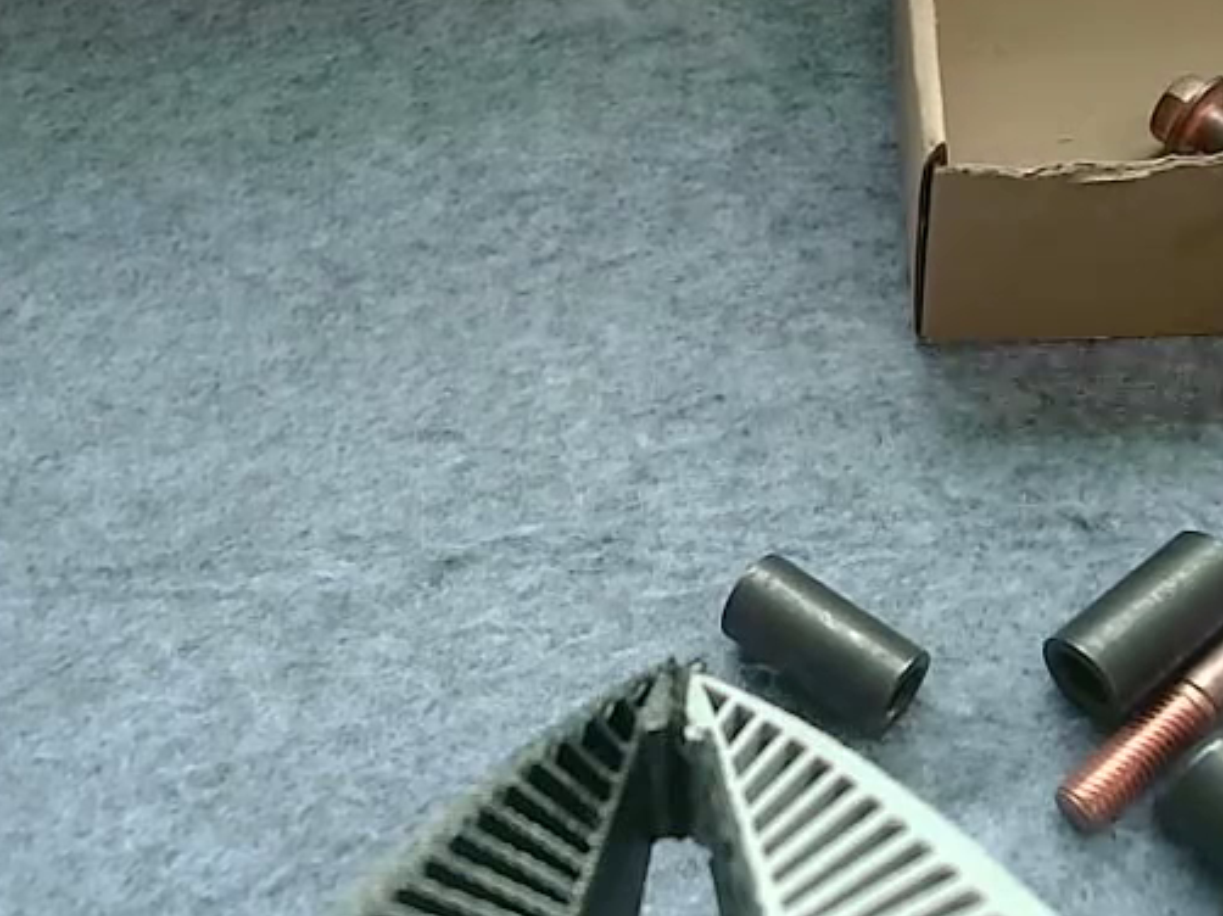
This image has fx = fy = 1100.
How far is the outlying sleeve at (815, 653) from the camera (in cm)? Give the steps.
True span ≈ 1.9 cm
Opposite edges: (792, 689), (850, 602)
Span in the image = √((850 − 792)² + (689 − 602)²) = 105 px
Distance from the camera = focal length × true span / span in the image = 1100 × 1.9 / 105 = 19.9 cm
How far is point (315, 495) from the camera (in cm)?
23.5
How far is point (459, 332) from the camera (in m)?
0.258
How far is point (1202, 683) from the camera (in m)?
0.183
